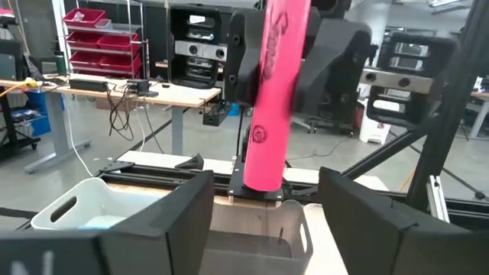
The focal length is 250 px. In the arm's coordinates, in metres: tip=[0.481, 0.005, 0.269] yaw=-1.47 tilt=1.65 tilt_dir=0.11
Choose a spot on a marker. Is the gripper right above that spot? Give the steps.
Marker: pixel (276, 92)
Spot straight below the gripper: (269, 182)
Error right in the image ≈ -0.002 m
Error up in the image ≈ -0.002 m
Image right, in the arm's axes = (cos(yaw), sin(yaw)) = (cos(-1.47), sin(-1.47)) = (0.101, -0.995)
Image up, in the arm's axes = (-sin(yaw), cos(yaw)) = (0.995, 0.101)
Move = error right × image right + error up × image up = -0.002 × (0.101, -0.995) + (-0.002) × (0.995, 0.101) = (-0.002, 0.002) m
Goal = tip + move = (0.481, 0.005) + (-0.002, 0.002) = (0.479, 0.007) m
Length of the move = √((-0.002)² + 0.002²) = 0.003 m
Lined up (within 0.02 m)? 0.003 < 0.02, so yes
